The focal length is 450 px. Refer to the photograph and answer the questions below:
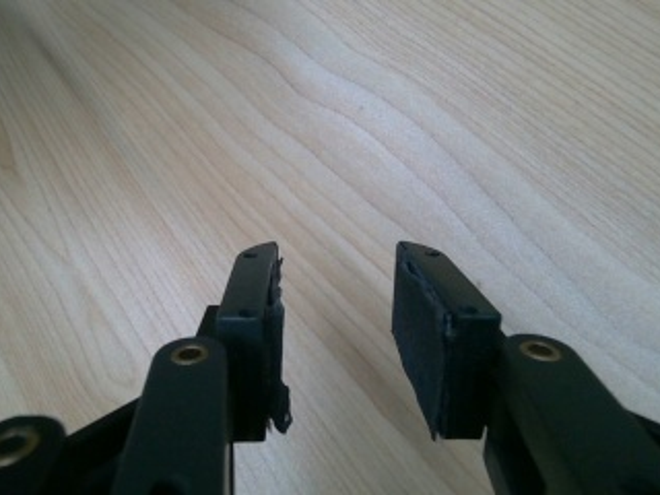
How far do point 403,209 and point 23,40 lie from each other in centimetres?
18.9

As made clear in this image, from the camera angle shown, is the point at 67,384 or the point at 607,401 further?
the point at 67,384

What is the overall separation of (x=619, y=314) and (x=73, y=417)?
17.4 cm

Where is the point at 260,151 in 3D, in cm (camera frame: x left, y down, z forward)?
(2.6, -3.5, 16.5)

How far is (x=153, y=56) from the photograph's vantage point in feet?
0.600

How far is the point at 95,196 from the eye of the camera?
0.166m

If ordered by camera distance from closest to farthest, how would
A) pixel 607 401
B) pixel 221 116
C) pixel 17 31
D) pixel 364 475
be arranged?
pixel 607 401, pixel 364 475, pixel 221 116, pixel 17 31

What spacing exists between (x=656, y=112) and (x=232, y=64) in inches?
5.93

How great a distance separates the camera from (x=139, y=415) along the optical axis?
5.5cm

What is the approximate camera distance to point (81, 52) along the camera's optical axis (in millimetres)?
188

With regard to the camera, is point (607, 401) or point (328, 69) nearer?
point (607, 401)

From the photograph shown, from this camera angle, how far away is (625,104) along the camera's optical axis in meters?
0.155

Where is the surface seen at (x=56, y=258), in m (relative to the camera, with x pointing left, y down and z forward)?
(0.102, 0.004, 0.160)

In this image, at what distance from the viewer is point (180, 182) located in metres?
0.164

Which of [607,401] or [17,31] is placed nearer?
[607,401]

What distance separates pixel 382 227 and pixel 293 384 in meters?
0.058

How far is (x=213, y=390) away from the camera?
60 mm

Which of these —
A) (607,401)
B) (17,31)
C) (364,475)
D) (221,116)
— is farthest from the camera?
(17,31)

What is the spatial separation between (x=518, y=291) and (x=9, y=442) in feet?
0.434

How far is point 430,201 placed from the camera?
0.153 meters

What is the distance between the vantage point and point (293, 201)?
158 mm

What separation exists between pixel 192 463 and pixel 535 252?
0.126 meters

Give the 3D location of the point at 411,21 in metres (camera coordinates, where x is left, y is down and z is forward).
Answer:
(-0.031, -0.087, 0.175)
